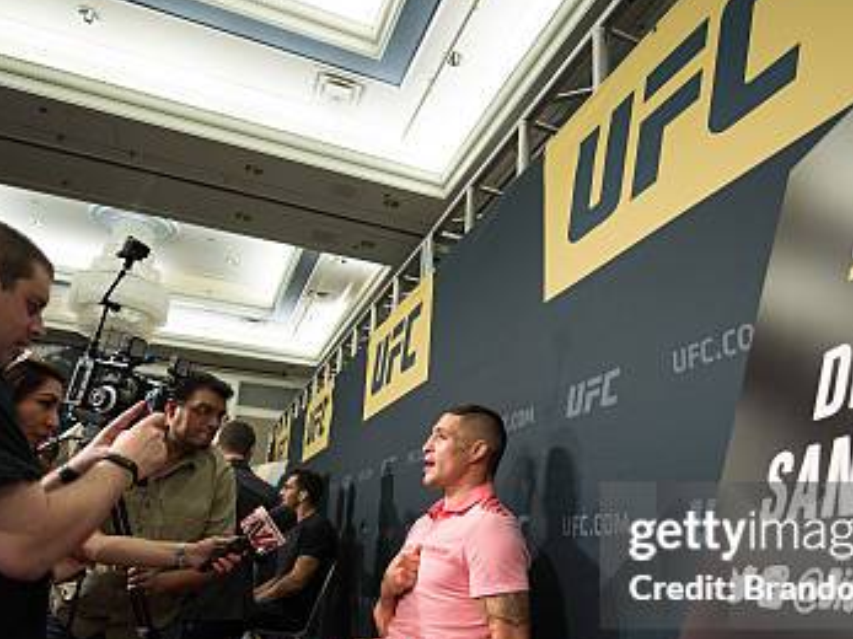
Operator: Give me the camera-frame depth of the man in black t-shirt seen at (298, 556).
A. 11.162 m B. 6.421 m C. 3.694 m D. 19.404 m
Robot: C
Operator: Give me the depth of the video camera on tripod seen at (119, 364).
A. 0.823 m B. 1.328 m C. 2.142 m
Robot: C
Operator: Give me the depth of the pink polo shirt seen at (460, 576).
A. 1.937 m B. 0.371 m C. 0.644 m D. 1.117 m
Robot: A
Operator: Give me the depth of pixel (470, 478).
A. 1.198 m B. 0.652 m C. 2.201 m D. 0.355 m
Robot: C
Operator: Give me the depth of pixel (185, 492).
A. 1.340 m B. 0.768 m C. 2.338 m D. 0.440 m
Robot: C
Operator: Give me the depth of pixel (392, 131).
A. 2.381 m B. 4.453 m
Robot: B
